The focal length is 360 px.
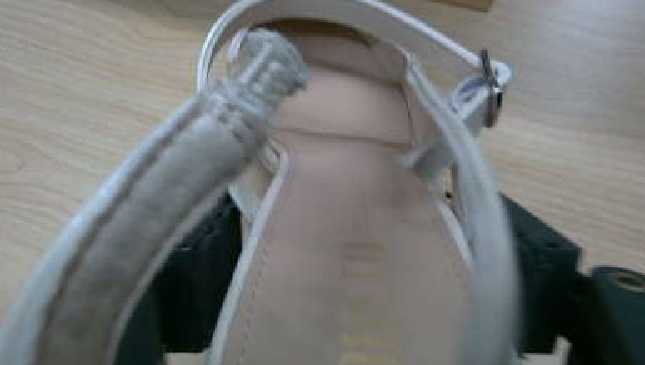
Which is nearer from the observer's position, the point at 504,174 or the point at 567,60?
the point at 504,174

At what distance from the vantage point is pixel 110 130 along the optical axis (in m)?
0.164

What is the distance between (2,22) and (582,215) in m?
0.314

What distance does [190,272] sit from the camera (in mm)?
63

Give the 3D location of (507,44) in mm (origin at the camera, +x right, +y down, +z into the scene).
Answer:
(104, -78, 204)

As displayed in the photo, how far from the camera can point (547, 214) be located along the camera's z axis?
146mm

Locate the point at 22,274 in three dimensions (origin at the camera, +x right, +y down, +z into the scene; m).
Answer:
(-0.108, 0.033, 0.127)

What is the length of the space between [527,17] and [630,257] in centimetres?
15.1

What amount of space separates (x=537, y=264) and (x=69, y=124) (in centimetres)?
19.1

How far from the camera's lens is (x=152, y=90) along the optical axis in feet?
0.582

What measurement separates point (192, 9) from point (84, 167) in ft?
0.392

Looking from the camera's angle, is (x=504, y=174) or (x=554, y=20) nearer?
(x=504, y=174)

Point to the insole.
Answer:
(354, 259)

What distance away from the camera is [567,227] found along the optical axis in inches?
5.65

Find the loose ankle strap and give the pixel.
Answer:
(170,190)

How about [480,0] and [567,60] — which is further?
[480,0]

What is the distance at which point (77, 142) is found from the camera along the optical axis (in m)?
0.160

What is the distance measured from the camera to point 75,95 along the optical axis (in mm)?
175

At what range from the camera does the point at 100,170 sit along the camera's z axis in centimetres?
15.1
